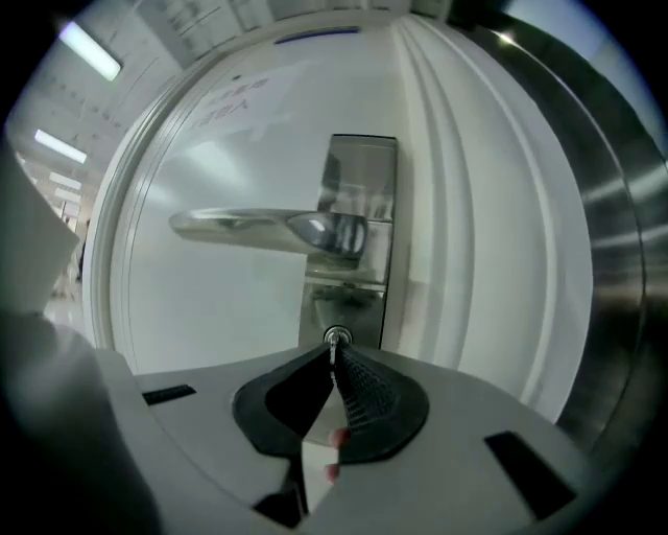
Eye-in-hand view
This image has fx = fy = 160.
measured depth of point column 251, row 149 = 16 centimeters
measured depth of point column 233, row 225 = 7 centimeters
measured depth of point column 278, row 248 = 8 centimeters
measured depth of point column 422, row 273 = 10 centimeters
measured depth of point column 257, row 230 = 7 centimeters
